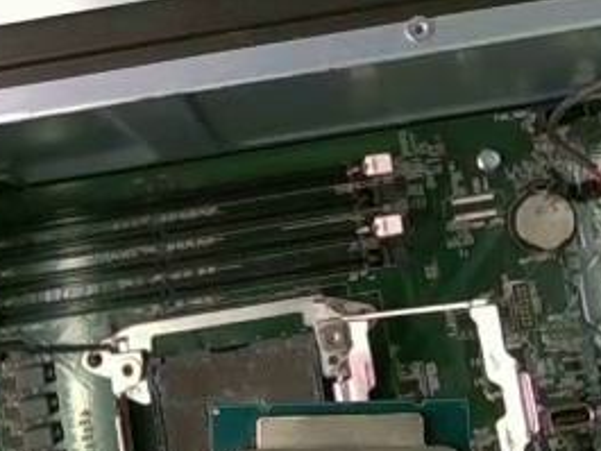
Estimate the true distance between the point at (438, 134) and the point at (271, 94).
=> 10.2 cm
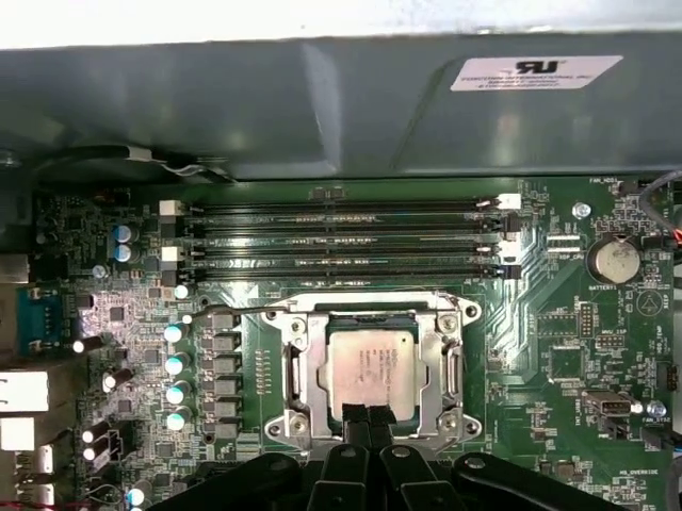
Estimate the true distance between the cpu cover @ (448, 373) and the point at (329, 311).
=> 6.2 cm
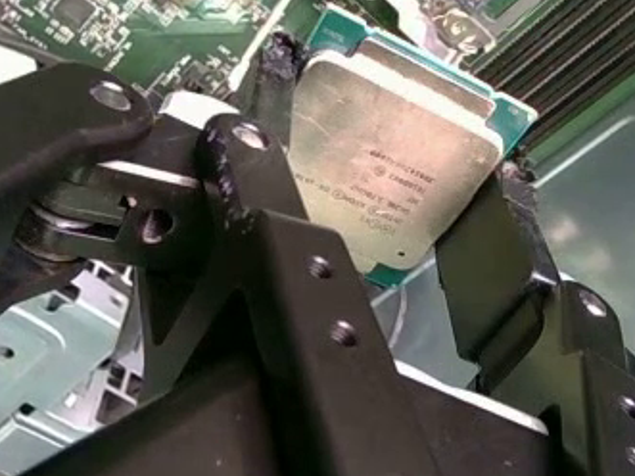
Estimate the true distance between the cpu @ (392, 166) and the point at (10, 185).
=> 7.9 cm
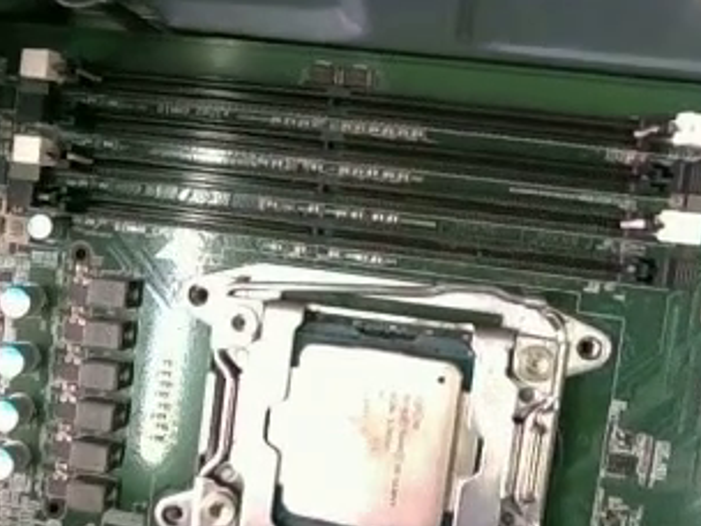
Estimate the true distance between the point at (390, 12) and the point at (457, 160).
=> 4.1 cm
